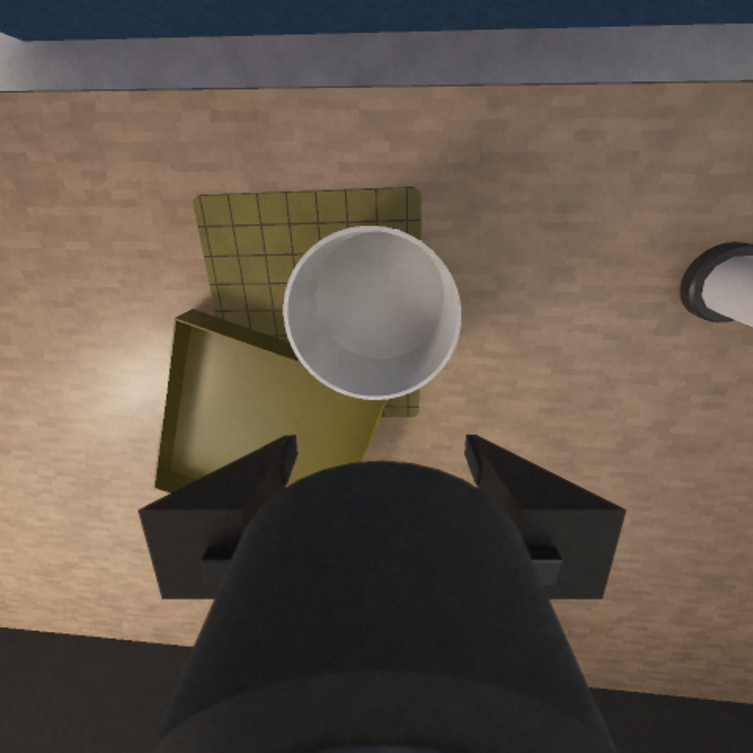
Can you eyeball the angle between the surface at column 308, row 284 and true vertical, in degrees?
5°

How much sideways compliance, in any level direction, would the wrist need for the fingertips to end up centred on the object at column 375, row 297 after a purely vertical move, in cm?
4.2cm

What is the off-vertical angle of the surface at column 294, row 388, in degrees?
90°

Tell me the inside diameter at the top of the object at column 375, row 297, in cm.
18.0cm

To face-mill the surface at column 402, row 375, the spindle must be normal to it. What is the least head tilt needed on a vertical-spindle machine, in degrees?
85°

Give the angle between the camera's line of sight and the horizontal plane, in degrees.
65°

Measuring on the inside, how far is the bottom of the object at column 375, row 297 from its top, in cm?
9.5cm

